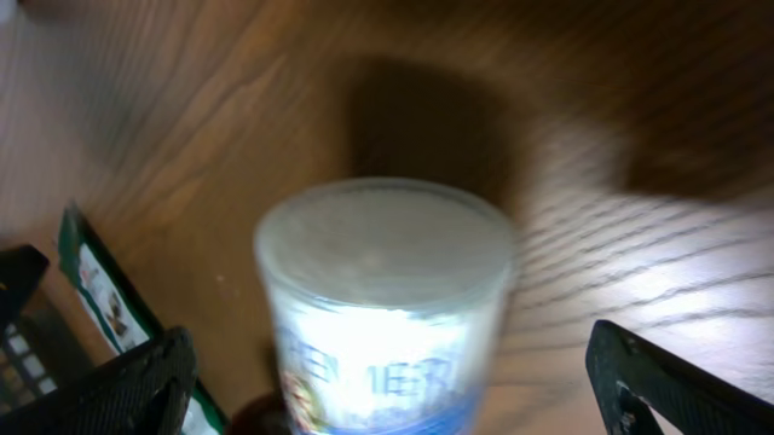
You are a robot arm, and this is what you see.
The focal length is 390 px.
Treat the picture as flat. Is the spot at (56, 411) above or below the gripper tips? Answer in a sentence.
The spot at (56, 411) appears below the gripper tips in the picture.
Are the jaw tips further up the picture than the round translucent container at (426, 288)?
No.
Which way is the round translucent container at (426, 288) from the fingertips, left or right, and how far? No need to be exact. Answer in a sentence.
Measured left/right from the fingertips, the round translucent container at (426, 288) sits 1 centimetre to the right.
